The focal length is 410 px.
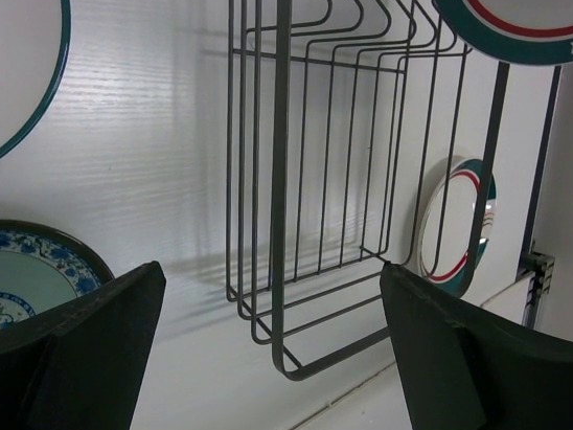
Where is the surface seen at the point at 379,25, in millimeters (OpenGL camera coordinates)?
(89, 182, -393)

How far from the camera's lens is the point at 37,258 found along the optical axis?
251 millimetres

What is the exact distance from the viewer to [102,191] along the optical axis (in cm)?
27.0

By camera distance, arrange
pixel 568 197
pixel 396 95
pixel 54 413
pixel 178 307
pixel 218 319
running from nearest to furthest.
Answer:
pixel 54 413
pixel 178 307
pixel 218 319
pixel 396 95
pixel 568 197

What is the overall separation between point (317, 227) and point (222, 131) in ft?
0.470

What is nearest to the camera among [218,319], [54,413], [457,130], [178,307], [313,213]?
[54,413]

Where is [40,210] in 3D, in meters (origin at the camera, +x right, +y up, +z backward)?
(-0.150, 0.003, -0.249)

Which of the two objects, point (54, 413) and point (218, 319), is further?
point (218, 319)

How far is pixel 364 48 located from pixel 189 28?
17.9 cm

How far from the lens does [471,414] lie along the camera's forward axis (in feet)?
0.255

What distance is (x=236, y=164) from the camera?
13.01 inches

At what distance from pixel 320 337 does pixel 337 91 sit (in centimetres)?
26.1

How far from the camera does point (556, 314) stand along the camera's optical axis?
94.4 centimetres

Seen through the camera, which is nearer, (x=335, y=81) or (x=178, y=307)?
(x=178, y=307)

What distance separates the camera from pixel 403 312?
0.403 ft

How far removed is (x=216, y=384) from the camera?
37.3cm

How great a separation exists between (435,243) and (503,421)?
523 millimetres

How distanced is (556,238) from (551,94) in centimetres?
32.1

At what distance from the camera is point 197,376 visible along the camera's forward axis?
0.356 m

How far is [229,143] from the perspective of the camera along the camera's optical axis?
32.1 cm

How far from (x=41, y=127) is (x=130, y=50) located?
72mm

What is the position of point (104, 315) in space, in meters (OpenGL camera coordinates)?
(-0.046, -0.025, -0.103)

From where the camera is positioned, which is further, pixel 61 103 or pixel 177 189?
pixel 177 189
